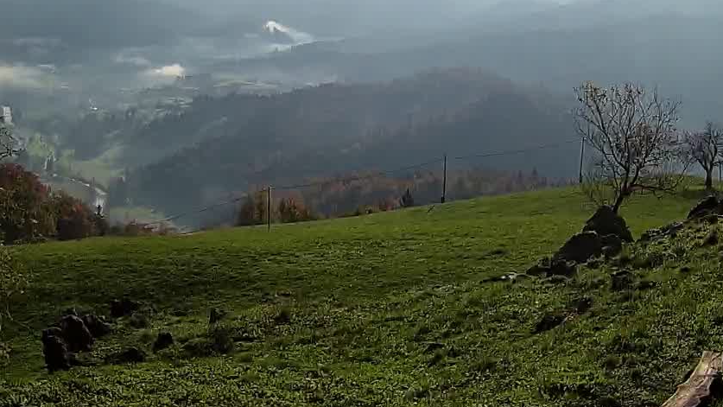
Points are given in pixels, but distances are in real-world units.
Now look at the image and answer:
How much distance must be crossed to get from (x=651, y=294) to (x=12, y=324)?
2392 cm

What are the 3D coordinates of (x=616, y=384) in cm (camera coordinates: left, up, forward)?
(-444, -314, 1793)

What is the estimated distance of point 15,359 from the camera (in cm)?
3206

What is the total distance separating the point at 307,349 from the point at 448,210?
135 ft

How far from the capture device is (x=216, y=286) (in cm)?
3891

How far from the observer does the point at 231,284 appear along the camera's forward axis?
39.1 m

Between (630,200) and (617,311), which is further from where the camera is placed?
(630,200)

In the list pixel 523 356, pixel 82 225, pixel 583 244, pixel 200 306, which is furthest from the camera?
pixel 82 225

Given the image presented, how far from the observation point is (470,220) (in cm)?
5582

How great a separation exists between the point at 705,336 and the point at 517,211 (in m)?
44.2

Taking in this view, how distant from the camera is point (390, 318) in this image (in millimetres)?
27271

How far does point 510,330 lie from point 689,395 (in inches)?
305

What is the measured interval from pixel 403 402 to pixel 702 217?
1578 centimetres

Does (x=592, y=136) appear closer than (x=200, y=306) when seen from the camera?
No

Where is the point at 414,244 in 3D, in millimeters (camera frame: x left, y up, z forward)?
(-2323, -1816, 45019)

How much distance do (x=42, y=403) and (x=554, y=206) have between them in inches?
1827

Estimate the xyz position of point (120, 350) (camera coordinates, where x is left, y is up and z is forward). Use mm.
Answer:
(6530, -3952, 27024)

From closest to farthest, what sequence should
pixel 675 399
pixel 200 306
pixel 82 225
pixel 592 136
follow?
pixel 675 399 < pixel 200 306 < pixel 592 136 < pixel 82 225

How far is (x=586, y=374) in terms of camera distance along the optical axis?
1858 cm

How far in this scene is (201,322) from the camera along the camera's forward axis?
1252 inches

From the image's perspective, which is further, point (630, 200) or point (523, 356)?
point (630, 200)

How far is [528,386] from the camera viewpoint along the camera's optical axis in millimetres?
18789

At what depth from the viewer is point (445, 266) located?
3971 centimetres
